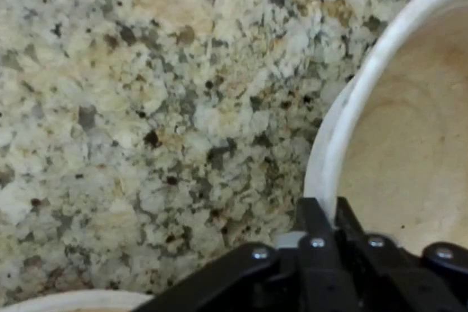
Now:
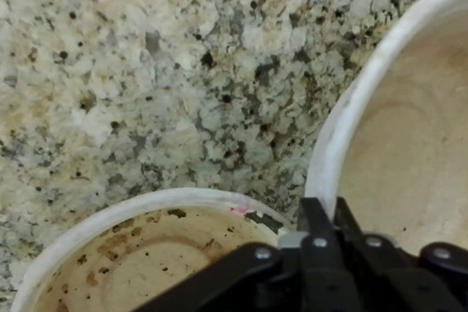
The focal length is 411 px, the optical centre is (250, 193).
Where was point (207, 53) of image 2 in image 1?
[152, 131]
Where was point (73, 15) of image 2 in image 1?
out of view
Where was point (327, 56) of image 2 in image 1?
[292, 142]
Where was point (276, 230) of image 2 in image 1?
out of view
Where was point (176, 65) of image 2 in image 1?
[114, 142]
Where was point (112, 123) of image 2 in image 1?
[32, 200]
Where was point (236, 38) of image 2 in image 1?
[186, 118]
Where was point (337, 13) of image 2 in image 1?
[306, 99]
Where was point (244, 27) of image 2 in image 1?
[196, 107]
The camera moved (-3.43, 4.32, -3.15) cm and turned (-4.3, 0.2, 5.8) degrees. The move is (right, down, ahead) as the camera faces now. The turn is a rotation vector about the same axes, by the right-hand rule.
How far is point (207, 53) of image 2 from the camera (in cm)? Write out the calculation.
Match in image 1: (152, 131)
Lens distortion: small
Corrected for the turn = (152, 131) rotated by (4.3, -0.2, -5.8) degrees = (142, 110)
Shift in x = 142 − 207 = -65 px
Pixels from centre = 142 − 250 = -108 px
Depth = (focal length × move right − pixels from centre × move ahead) ÷ shift = (411 × (-3.43) − (-108) × (-3.15)) ÷ (-65) = (-1409.73 − 340.2) ÷ (-65) = -1749.93 ÷ (-65) = 26.9 cm
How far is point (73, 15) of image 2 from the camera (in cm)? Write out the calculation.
Match in image 1: out of view, so can't triangulate
Depth by eye ≈ 22.9 cm
